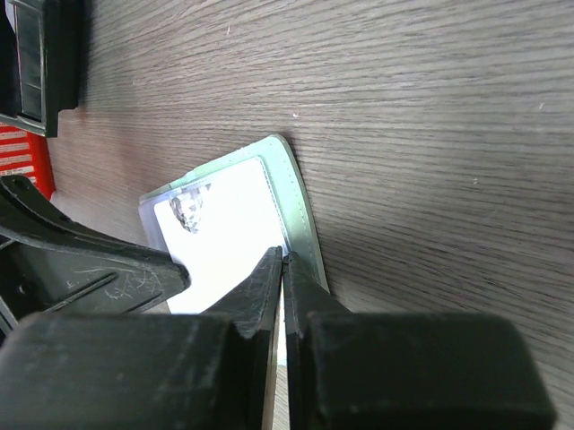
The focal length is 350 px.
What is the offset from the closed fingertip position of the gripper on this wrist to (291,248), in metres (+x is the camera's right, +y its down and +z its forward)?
(0.004, -0.003, 0.002)

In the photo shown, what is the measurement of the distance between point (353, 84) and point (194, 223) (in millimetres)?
117

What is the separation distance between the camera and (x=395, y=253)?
0.118 metres

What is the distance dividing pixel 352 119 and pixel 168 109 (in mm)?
129

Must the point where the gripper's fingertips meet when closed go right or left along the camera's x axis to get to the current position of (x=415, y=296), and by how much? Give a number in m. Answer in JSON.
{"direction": "right", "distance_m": 0.045}

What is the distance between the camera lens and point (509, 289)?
95mm

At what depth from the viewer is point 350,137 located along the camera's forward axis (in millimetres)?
120

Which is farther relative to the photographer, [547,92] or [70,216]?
[70,216]

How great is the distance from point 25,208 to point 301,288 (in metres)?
0.171

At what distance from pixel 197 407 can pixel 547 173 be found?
3.58 inches

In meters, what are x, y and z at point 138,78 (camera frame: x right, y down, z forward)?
(-0.095, -0.087, 0.221)

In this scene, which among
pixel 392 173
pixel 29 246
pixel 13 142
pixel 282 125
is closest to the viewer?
pixel 392 173

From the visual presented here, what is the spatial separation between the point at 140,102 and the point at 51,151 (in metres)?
0.277

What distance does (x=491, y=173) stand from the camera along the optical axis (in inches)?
3.61

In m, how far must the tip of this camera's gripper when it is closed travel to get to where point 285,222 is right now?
0.015

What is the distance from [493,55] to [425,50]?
18 millimetres

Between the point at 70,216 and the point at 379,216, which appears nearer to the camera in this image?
the point at 379,216

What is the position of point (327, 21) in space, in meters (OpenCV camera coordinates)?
(0.013, -0.065, 0.116)

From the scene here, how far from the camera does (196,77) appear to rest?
0.578ft

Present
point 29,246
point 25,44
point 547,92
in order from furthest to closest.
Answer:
1. point 25,44
2. point 29,246
3. point 547,92

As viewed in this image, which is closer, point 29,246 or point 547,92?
point 547,92

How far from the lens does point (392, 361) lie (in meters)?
0.031

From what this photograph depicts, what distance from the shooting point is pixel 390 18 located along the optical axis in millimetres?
101

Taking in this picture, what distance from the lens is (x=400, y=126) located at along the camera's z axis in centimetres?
10.7

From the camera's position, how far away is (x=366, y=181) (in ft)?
0.392

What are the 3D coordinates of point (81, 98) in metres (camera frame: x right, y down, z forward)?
(-0.183, -0.102, 0.307)

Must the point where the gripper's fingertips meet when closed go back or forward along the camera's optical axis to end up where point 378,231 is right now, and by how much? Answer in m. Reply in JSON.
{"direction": "back", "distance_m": 0.029}
